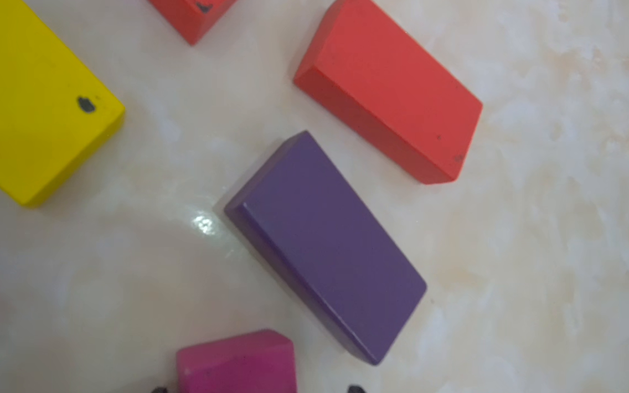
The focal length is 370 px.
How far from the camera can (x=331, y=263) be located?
10.3cm

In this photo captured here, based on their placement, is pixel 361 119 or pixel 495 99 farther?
pixel 495 99

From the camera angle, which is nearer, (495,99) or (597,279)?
(495,99)

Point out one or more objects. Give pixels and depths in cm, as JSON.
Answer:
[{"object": "purple brick", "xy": [329, 250], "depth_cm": 10.3}]

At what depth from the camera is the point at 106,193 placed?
88mm

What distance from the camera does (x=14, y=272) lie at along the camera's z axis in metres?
0.08

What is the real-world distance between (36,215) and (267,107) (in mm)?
67

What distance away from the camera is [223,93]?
0.10 m

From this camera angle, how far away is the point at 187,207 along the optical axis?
9.8 cm

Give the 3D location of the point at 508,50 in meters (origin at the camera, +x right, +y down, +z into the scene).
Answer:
(0.078, -0.057, 0.168)

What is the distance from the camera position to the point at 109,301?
0.286ft

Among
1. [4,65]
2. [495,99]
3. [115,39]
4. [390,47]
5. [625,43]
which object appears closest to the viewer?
[4,65]

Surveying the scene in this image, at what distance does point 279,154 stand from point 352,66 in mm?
32

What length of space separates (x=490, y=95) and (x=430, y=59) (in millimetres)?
49

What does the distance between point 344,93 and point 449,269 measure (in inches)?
2.94

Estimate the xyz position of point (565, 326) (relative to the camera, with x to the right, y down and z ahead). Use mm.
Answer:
(104, 52, 175)

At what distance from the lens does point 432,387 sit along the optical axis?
138mm

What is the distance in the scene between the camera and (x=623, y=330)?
0.20 meters
